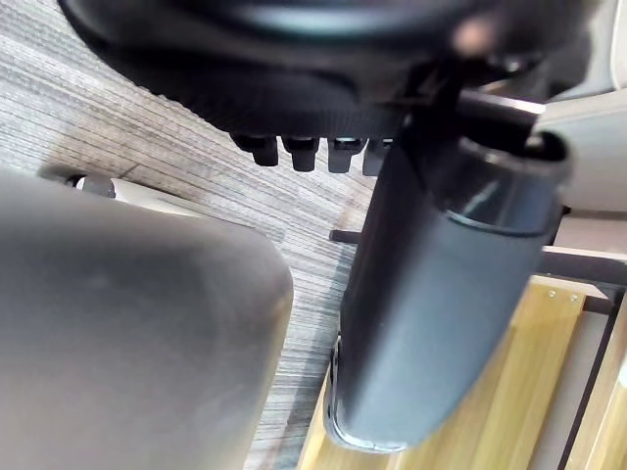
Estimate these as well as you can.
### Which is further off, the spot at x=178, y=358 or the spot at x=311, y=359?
spot at x=311, y=359

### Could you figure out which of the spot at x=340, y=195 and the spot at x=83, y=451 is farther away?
spot at x=340, y=195

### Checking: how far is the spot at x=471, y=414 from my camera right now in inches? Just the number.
14.2

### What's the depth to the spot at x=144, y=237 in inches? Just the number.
2.4

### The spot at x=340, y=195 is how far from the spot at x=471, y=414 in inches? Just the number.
16.7

